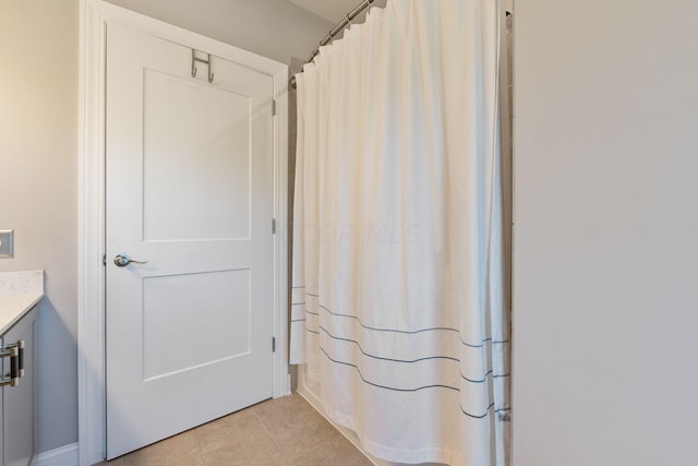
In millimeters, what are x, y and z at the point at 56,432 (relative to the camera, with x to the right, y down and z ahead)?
(-1338, 912, 1304)

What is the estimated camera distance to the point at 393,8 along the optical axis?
1.07m

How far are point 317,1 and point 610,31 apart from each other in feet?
6.35

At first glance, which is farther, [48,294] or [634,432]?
[48,294]

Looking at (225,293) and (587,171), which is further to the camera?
(225,293)

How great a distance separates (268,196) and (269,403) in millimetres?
1326

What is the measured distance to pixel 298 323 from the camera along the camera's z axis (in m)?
1.65

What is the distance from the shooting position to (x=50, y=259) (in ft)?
4.23

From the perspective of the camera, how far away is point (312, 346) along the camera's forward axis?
1545 millimetres

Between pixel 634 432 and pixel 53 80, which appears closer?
pixel 634 432

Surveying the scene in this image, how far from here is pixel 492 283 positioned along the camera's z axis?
0.83 m

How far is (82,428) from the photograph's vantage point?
1333mm

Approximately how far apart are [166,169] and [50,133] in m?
0.45

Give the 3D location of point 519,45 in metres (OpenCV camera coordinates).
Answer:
(0.36, -0.39, 0.60)

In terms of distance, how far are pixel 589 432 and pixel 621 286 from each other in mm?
267

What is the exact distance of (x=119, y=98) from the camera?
138 cm

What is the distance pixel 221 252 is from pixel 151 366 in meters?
0.67

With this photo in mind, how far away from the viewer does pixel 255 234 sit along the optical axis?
180 centimetres

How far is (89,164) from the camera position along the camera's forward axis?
4.36 ft

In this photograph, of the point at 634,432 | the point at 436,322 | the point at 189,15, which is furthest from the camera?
the point at 189,15

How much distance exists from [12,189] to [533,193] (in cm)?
193

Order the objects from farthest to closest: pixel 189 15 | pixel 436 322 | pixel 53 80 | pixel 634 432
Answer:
1. pixel 189 15
2. pixel 53 80
3. pixel 436 322
4. pixel 634 432

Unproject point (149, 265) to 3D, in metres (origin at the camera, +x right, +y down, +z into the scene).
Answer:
(-1.03, 0.17, 1.48)
